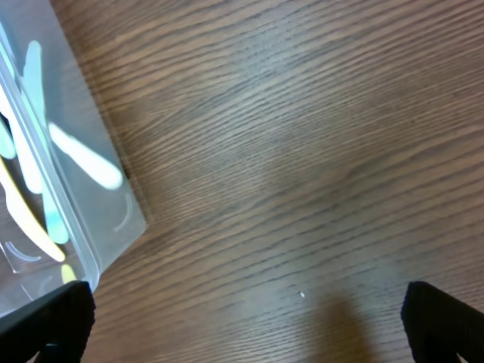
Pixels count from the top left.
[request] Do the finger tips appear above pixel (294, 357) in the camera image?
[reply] yes
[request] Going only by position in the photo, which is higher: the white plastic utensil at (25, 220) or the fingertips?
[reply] the white plastic utensil at (25, 220)
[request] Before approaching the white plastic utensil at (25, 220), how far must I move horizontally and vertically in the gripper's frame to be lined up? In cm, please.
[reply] left 20.4; down 8.9
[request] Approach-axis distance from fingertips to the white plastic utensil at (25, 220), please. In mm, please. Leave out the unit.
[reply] 187
